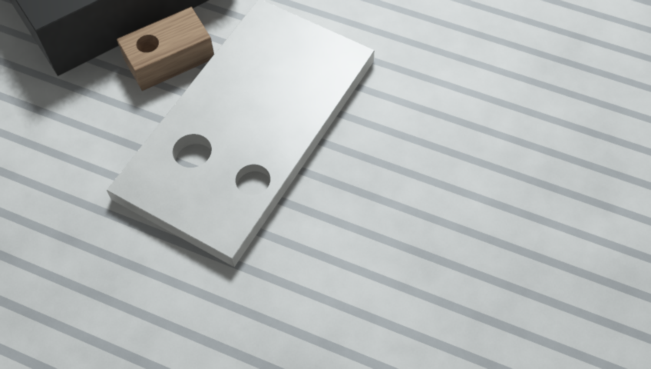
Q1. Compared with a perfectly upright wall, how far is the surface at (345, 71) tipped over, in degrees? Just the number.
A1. 90

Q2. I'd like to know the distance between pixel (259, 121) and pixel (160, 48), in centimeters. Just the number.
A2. 10.7

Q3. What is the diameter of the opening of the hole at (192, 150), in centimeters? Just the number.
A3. 3.1

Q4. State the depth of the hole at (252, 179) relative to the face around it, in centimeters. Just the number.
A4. 1.1

